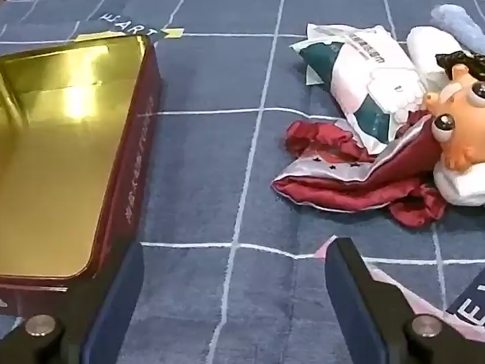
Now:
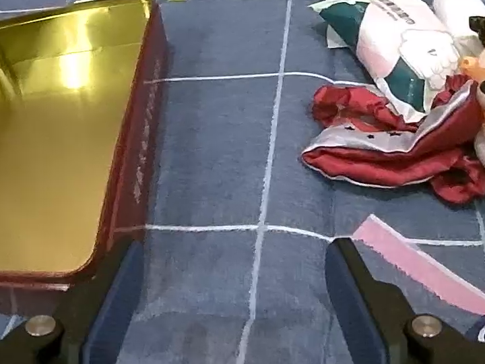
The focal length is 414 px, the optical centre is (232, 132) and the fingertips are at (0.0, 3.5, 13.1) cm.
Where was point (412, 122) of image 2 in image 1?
[375, 154]
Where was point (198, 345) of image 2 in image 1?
[174, 346]
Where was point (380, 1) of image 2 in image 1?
[354, 40]
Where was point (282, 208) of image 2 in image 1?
[253, 231]
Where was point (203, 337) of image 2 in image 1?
[179, 339]
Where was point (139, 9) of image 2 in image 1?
[135, 48]
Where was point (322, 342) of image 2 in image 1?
[281, 344]
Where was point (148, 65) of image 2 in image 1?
[142, 99]
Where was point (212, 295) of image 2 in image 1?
[187, 304]
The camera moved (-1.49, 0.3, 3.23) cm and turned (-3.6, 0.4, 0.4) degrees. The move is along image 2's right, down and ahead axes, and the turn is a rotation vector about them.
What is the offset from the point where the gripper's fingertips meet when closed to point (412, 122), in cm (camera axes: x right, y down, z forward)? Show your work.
Match in image 1: (375, 154)
Lens distortion: too large to triangulate
Estimated depth ≈ 22.4 cm
Right of the camera ≈ 10.5 cm
Down from the camera ≈ -0.6 cm
From the fingertips = (right, down, depth) - fingertips = (10.5, -0.6, 22.4) - (0.0, 3.5, 13.1) = (10.5, -4.1, 9.3) cm
Would closing now pinch that exact spot? no
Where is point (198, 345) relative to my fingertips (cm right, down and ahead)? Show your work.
Match in image 1: (174, 346)
Lens distortion: too large to triangulate
Estimated depth ≈ 16.2 cm
Right of the camera ≈ -1.5 cm
Down from the camera ≈ 9.2 cm
From the fingertips = (right, down, depth) - fingertips = (-1.5, 9.2, 16.2) - (0.0, 3.5, 13.1) = (-1.5, 5.7, 3.1) cm
Would closing now pinch that exact spot? no
